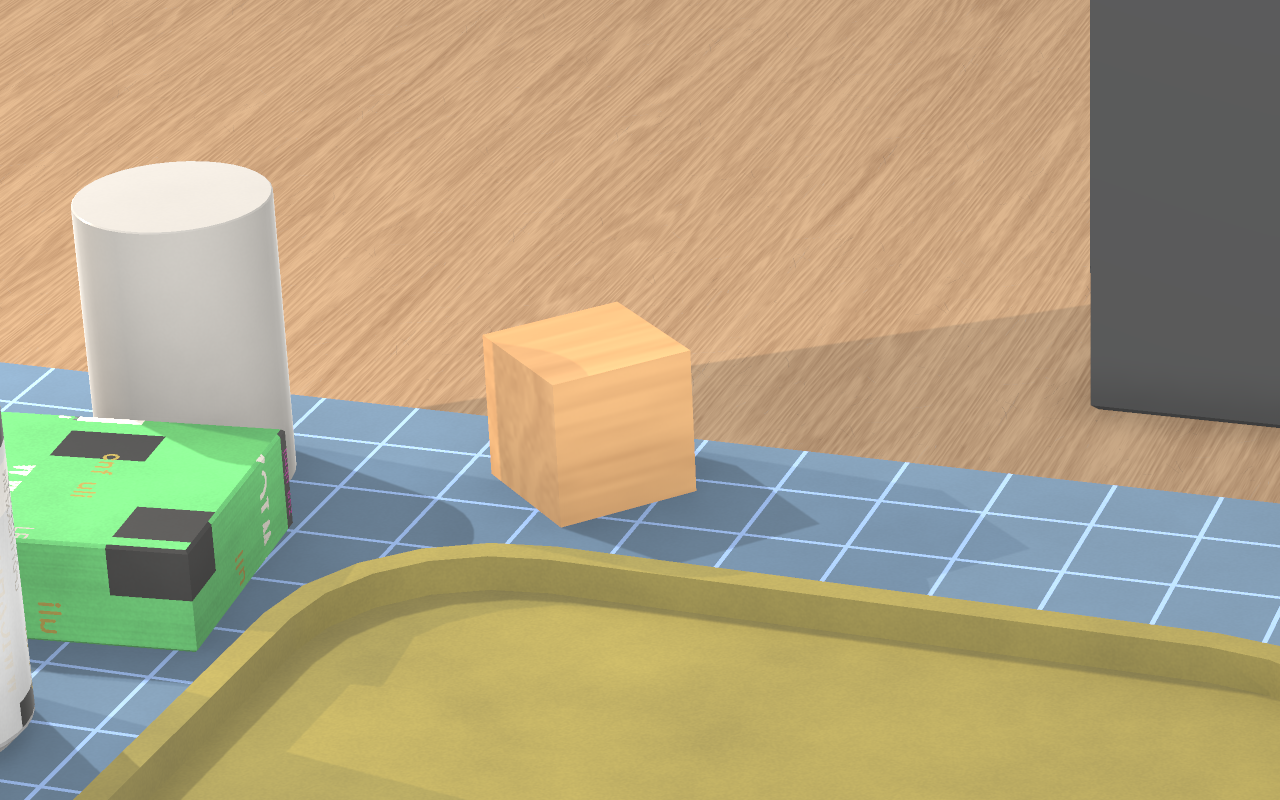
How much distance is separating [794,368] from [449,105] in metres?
0.591

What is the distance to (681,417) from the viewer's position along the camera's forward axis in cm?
106.2

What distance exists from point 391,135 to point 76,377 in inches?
78.59

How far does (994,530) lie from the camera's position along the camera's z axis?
3.423 feet

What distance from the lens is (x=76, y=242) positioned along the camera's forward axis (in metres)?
1.061

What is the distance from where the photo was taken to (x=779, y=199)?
9.797ft

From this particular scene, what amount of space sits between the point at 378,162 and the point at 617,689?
7.047 feet

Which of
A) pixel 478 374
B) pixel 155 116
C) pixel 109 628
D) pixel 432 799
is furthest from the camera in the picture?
pixel 155 116

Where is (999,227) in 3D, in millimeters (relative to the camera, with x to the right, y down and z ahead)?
(251, -121, 2917)

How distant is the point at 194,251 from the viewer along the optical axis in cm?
104.4

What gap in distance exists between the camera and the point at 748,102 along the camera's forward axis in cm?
317.8

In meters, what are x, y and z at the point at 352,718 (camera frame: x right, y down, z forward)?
(-0.066, 0.073, 0.960)

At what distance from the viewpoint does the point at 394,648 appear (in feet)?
3.253

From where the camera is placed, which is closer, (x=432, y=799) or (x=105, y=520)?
(x=432, y=799)

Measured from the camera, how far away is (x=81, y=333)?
281.4 cm

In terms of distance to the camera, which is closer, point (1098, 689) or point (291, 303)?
point (1098, 689)

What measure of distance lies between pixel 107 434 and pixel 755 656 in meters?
0.186
